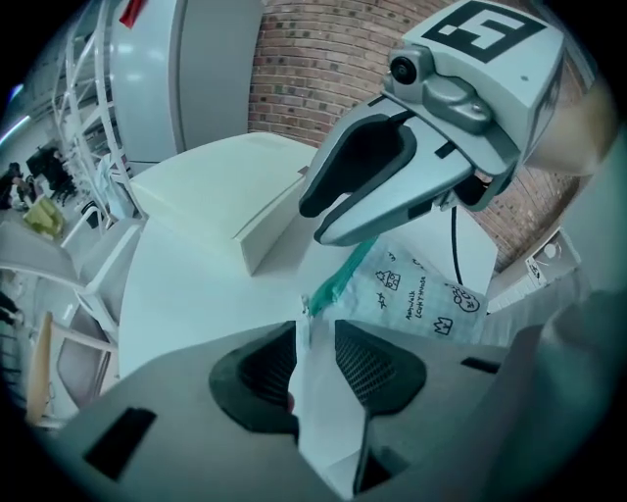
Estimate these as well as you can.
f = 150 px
> Give a pixel on a white printed pouch, and its distance along the optical axis in centimetres.
(421, 299), 13.3 cm
> Estimate the distance from the camera to the surface at (345, 266). Measure in centimetres.
about 16.9 cm
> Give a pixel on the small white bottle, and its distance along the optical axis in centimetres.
This photo doesn't show any small white bottle.
